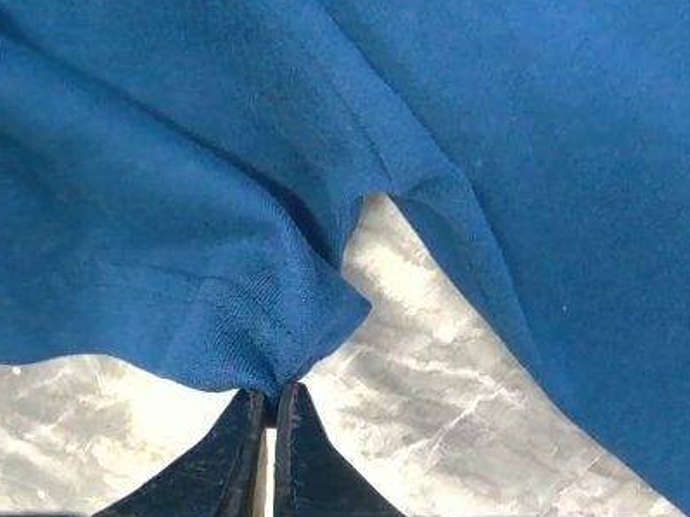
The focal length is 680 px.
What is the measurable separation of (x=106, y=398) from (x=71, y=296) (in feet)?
0.115

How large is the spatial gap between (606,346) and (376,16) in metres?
0.096

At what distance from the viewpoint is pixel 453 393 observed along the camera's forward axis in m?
0.181

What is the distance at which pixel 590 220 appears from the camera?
0.164 metres

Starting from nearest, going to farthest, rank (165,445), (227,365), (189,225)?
(227,365) → (189,225) → (165,445)

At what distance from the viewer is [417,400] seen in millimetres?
183

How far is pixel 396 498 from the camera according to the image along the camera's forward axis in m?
0.191

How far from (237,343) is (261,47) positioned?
71mm

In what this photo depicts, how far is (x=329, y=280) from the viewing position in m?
0.154

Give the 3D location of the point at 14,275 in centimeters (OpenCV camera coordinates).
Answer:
(-9.4, 0.5, 18.8)

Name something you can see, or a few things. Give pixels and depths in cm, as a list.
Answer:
- hem (251,334): 15.0 cm

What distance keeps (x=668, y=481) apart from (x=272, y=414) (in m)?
0.114

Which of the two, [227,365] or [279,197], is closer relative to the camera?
[227,365]

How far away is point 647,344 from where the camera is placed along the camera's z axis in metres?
0.168

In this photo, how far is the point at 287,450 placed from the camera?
0.328 feet

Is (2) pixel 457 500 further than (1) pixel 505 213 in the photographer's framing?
Yes

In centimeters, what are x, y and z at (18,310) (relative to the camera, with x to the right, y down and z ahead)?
(-9.5, 1.5, 19.1)

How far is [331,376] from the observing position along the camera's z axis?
185mm
